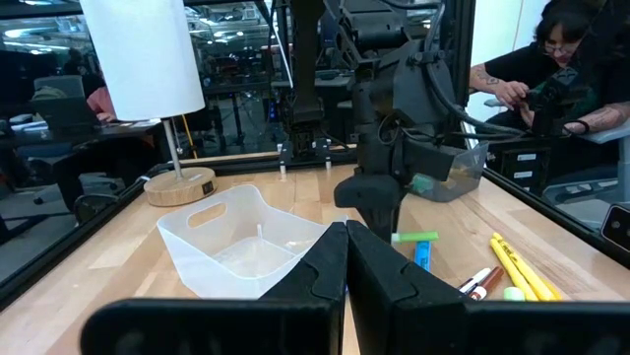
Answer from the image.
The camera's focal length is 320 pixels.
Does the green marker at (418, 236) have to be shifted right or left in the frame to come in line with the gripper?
left
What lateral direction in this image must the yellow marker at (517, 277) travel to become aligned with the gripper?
left
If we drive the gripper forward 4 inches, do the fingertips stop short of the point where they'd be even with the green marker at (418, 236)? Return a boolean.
true
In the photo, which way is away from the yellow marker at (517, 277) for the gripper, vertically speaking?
up
